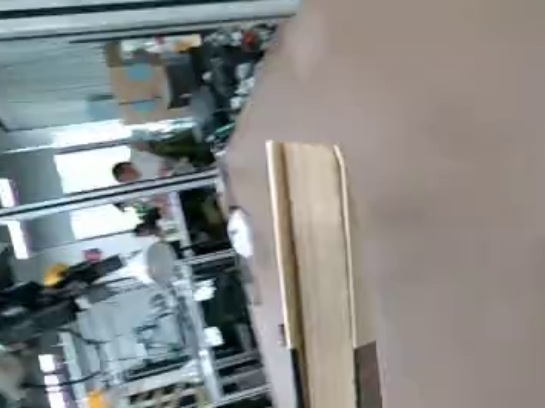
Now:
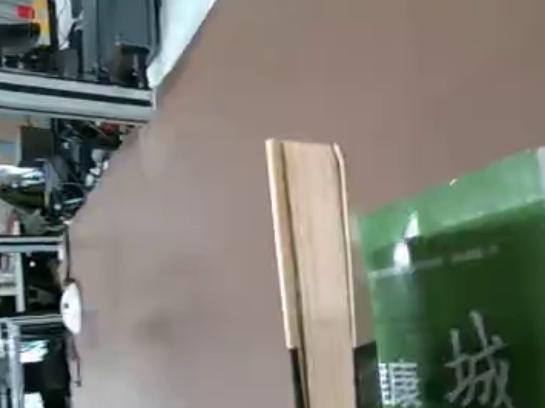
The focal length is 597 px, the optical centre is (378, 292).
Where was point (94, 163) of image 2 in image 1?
[240, 81]
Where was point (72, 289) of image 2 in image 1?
[238, 215]
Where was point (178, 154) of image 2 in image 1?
[333, 38]
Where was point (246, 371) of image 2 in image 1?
[448, 244]
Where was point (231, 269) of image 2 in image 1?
[415, 140]
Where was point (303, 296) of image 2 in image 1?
moved
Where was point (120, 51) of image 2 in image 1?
out of view
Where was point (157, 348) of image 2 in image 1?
hidden
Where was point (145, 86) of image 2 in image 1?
out of view
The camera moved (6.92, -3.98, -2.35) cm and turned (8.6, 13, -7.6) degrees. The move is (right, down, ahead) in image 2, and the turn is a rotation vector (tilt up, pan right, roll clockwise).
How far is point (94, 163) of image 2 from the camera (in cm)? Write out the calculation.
Match in image 1: (240, 81)
Lens distortion: small
With the camera's turn undone = (240, 81) rotated by (-8.6, -13, 7.6) degrees = (122, 140)
Disparity in x = 122 - 94 = 28 px
Pixels from centre = 122 - 378 = -256 px
Depth = (focal length · move right - pixels from centre · move ahead) / disparity = (597 · 6.92 - (-256) · (-2.35)) / 28 = (4131.24 - 601.6) / 28 = 3529.64 / 28 = 126.1 cm
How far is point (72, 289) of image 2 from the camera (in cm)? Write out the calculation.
Match in image 1: (238, 215)
Lens distortion: small
With the camera's turn undone = (238, 215) rotated by (-8.6, -13, 7.6) degrees = (94, 274)
Disparity in x = 94 - 72 = 22 px
Pixels from centre = 94 - 378 = -284 px
Depth = (focal length · move right - pixels from centre · move ahead) / disparity = (597 · 6.92 - (-284) · (-2.35)) / 22 = (4131.24 - 667.4) / 22 = 3463.84 / 22 = 157.4 cm
